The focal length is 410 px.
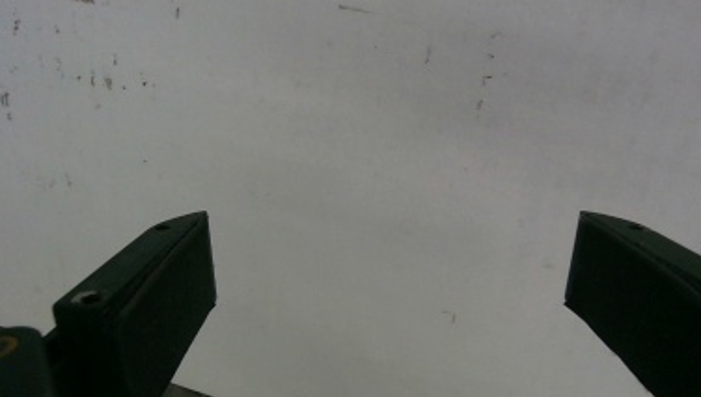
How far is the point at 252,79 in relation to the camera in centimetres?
20.2

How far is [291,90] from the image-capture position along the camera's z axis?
0.654 ft

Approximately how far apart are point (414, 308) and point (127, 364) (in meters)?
0.17

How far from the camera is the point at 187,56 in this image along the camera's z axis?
208 mm

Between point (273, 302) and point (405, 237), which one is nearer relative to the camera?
point (405, 237)

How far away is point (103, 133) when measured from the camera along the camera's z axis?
0.756ft

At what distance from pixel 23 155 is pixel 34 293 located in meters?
0.10

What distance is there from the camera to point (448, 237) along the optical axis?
0.20 meters

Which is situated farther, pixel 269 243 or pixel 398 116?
pixel 269 243

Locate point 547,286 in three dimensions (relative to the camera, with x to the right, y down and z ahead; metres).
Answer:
(0.095, 0.042, 0.193)

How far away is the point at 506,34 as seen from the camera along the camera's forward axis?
0.17 m

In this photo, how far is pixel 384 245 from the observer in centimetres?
20.7

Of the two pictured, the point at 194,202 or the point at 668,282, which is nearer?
the point at 668,282

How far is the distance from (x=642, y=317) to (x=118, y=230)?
10.16 inches

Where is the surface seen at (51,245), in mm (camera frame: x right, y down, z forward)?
(-193, 30, 259)

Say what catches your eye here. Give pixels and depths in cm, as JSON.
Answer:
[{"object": "bare white tabletop", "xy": [358, 123], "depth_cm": 19.6}]

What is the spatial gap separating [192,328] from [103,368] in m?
0.03

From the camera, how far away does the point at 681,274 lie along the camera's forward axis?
0.07 metres
